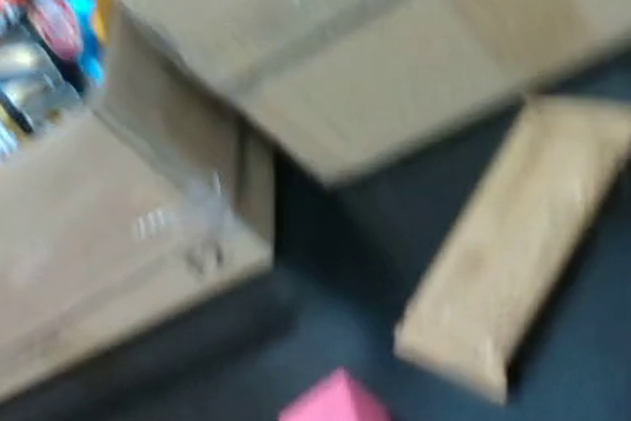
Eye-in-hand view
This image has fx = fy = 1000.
Please, the length of the packet at pixel 514,239? Use a full sentence.
Answer:
Based on the photo, the length of the packet at pixel 514,239 is estimated at 0.144 metres.
